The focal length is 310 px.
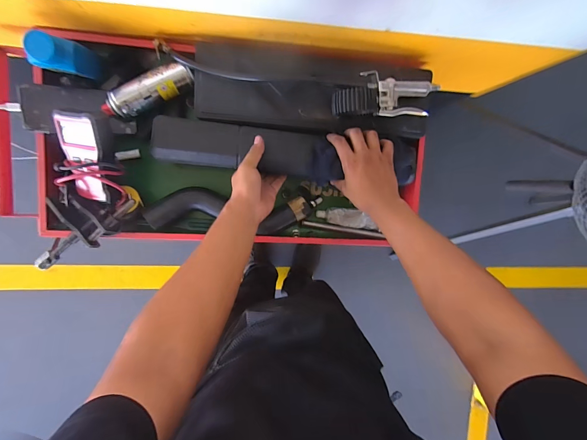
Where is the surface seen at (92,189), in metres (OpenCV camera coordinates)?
(-0.348, -0.052, 0.532)

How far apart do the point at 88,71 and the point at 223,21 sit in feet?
0.77

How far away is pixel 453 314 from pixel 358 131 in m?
0.31

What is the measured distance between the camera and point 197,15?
0.47 metres

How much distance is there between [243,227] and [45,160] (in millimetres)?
367

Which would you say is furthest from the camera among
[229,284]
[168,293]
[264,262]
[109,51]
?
[264,262]

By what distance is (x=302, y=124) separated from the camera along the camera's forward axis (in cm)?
54.6

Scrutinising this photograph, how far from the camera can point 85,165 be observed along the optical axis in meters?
0.49

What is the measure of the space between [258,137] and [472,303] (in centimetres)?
39.2

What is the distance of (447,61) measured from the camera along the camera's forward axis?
0.89m

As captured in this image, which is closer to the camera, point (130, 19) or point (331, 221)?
point (130, 19)

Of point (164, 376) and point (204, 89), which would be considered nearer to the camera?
point (164, 376)

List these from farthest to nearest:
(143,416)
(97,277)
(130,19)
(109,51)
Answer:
1. (97,277)
2. (109,51)
3. (130,19)
4. (143,416)

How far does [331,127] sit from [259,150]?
13.9 centimetres

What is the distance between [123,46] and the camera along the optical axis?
1.745ft

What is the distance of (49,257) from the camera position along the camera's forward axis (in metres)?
0.52

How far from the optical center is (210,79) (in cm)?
51.4

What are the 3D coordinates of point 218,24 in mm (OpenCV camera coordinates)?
(-118, -308, 484)

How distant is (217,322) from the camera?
36.5 cm

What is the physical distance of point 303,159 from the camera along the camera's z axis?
0.55 meters

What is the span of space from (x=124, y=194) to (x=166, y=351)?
1.080ft

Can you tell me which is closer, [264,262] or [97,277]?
[264,262]

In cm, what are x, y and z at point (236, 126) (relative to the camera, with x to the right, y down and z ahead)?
(-10.1, -16.4, 54.0)
